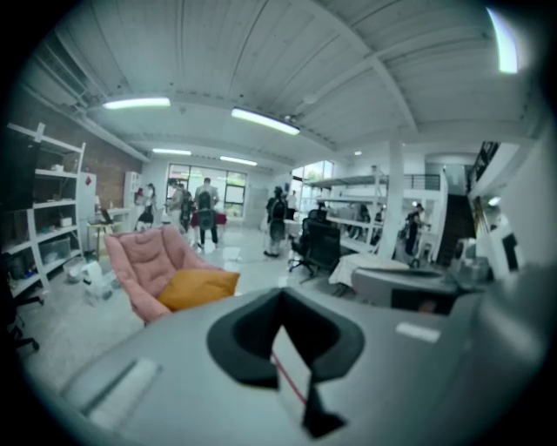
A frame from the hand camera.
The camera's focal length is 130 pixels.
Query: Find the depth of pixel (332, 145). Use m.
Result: around 2.782 meters
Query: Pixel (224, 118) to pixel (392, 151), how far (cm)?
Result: around 329.7 centimeters
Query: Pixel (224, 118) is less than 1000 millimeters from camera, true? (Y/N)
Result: N
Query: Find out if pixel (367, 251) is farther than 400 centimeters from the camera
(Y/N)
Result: N
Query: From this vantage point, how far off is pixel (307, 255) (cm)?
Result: around 175.8 centimeters
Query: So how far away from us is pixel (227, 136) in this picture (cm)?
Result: around 299.1 centimeters
